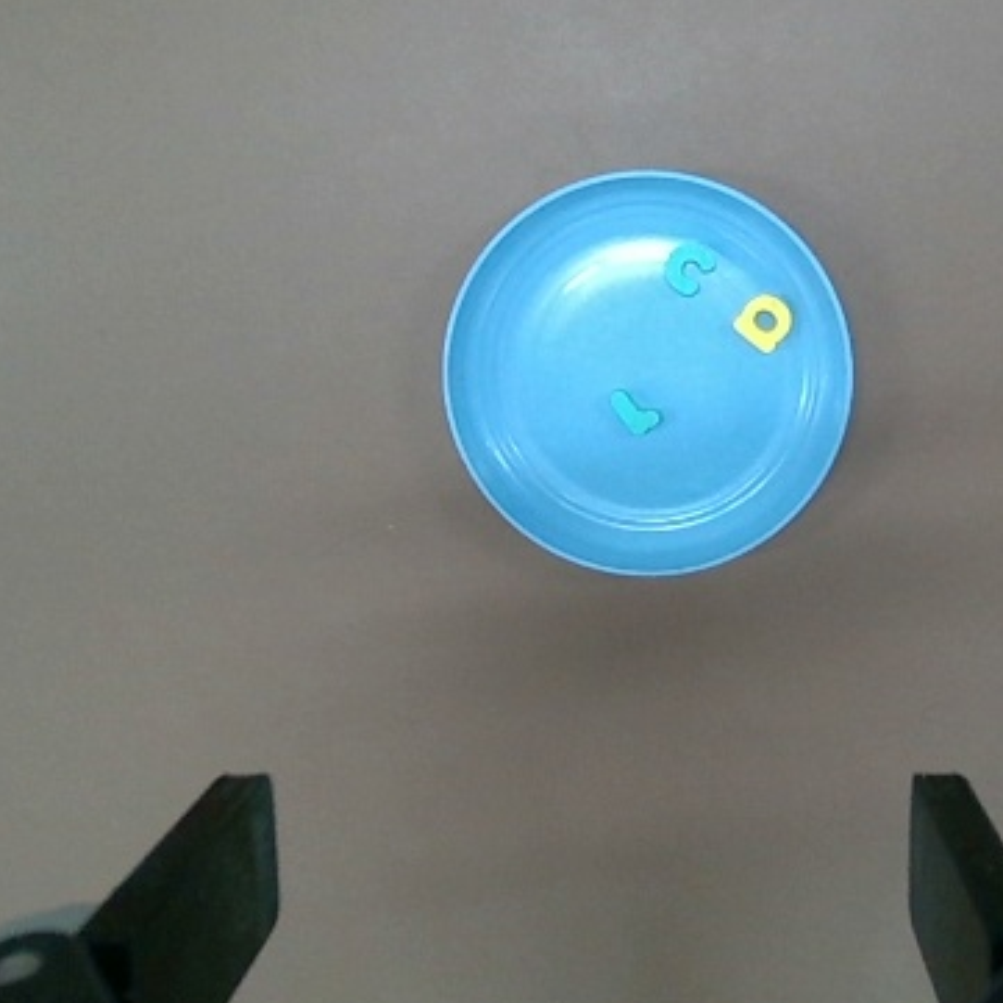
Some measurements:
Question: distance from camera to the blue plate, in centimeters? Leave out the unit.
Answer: 54

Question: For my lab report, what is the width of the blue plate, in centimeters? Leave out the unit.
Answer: 20

